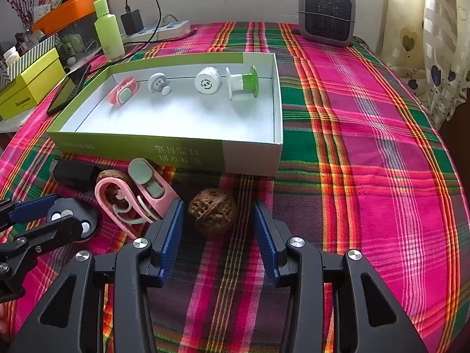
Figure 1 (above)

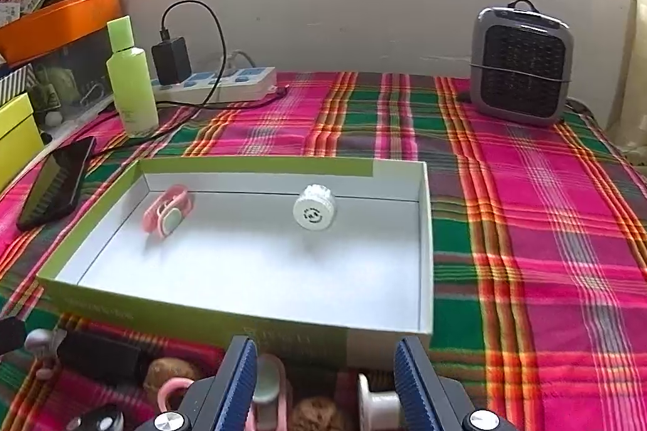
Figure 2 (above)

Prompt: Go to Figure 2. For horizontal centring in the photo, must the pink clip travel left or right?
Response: right

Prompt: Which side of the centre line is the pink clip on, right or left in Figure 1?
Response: left

